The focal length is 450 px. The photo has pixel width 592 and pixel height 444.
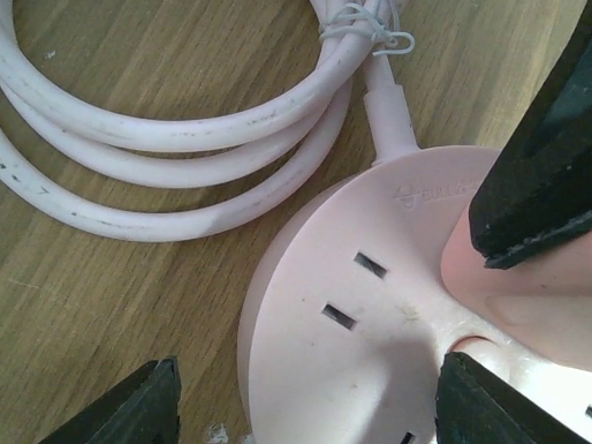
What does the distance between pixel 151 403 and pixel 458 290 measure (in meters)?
0.06

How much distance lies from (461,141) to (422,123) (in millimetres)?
14

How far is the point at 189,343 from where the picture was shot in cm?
11.3

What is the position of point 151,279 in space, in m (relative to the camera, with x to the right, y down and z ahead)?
(-0.036, 0.014, 0.113)

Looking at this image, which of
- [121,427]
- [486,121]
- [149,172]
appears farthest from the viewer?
[486,121]

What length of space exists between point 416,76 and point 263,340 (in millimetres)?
92

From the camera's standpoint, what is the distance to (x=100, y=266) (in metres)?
0.11

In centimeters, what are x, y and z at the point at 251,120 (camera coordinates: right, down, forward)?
(-1.0, -2.3, 10.4)

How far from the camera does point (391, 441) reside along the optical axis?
3.69 inches

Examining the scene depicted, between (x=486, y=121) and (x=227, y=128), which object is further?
(x=486, y=121)

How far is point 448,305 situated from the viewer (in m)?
0.10

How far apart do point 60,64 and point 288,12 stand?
0.06 m

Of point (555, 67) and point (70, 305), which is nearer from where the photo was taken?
point (555, 67)

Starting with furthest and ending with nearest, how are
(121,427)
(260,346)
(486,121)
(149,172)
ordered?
1. (486,121)
2. (149,172)
3. (260,346)
4. (121,427)

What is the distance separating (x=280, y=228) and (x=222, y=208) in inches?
0.69

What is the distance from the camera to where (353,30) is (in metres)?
0.11

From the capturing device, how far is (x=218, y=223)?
112mm

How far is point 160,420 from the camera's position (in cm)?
8.4

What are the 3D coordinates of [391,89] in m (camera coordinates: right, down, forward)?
(0.025, -0.035, 0.118)

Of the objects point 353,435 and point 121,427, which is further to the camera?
point 353,435

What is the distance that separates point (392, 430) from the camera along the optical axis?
0.09 m

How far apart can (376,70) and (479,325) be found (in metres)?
0.07

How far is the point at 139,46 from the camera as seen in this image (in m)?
0.12
